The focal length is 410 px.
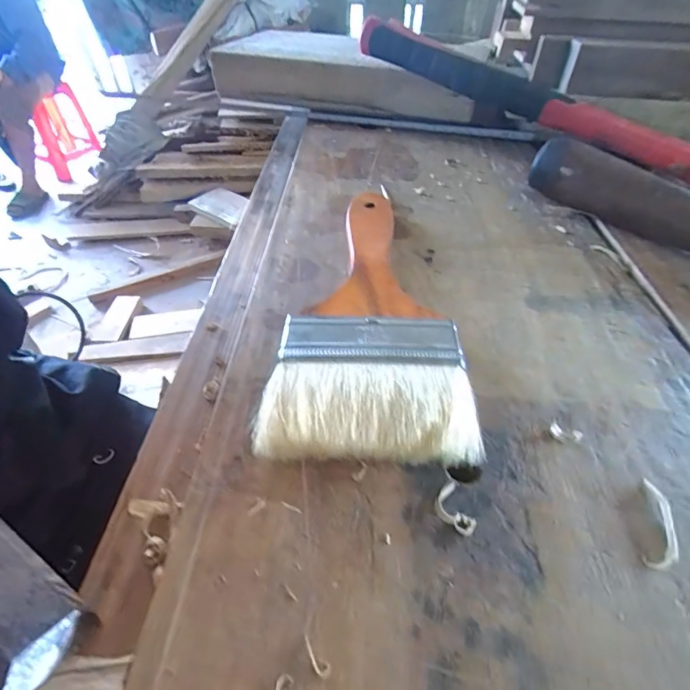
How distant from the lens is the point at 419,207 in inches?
10.81

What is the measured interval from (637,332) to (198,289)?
5.309ft

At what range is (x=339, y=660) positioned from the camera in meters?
0.10

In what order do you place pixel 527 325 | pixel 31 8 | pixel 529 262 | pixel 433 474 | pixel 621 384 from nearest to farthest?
1. pixel 433 474
2. pixel 621 384
3. pixel 527 325
4. pixel 529 262
5. pixel 31 8

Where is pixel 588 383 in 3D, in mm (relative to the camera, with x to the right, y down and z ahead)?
(101, 16, 169)

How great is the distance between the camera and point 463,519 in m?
0.13

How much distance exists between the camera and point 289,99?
0.41 metres

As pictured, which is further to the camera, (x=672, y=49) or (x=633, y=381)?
(x=672, y=49)

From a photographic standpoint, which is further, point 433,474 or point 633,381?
point 633,381

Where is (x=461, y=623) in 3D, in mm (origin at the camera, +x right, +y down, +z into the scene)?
(31, 75, 111)

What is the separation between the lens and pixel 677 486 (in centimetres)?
13.9

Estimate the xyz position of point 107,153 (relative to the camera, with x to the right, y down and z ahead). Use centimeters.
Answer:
(-123.3, -99.6, 212.0)

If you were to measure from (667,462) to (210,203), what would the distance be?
2031mm

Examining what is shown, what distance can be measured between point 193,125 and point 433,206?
264.2 centimetres

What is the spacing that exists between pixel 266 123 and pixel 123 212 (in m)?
0.84

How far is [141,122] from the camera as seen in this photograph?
2.11 m

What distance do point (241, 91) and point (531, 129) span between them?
1.003 ft

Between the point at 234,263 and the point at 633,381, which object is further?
the point at 234,263

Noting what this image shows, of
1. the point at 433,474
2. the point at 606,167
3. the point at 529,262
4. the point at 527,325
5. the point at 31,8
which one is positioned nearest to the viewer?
the point at 433,474

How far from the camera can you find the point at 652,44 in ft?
1.09

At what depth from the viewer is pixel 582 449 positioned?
0.15m

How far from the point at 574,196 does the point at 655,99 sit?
163mm

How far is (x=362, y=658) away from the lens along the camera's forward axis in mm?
105
